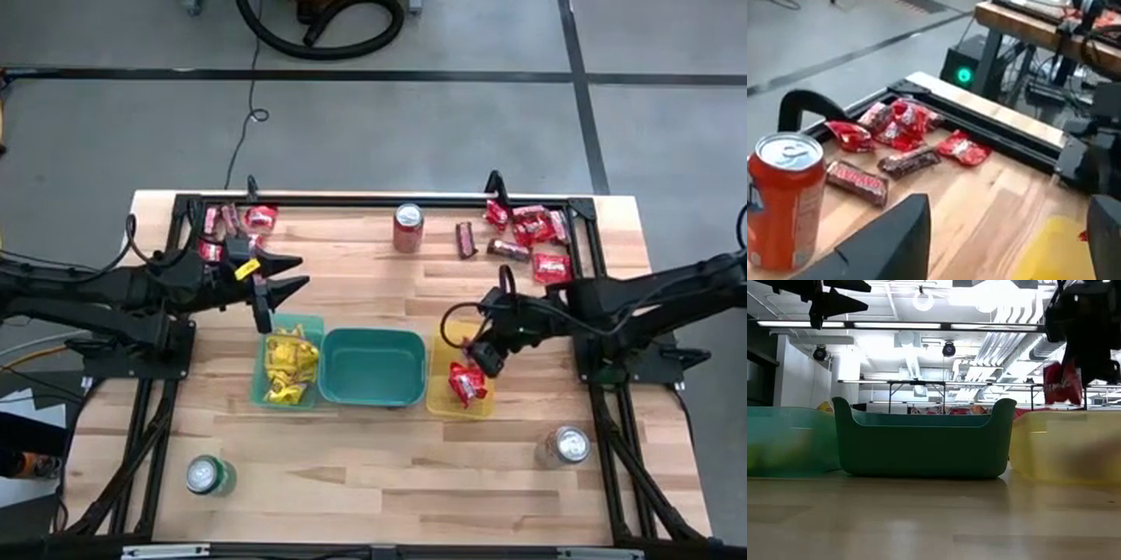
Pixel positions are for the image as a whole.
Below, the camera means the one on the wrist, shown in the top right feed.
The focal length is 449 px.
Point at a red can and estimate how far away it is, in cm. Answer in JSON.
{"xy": [787, 199], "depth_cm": 37.3}
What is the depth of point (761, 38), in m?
3.103
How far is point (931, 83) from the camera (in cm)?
88.1
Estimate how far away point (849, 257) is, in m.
0.072
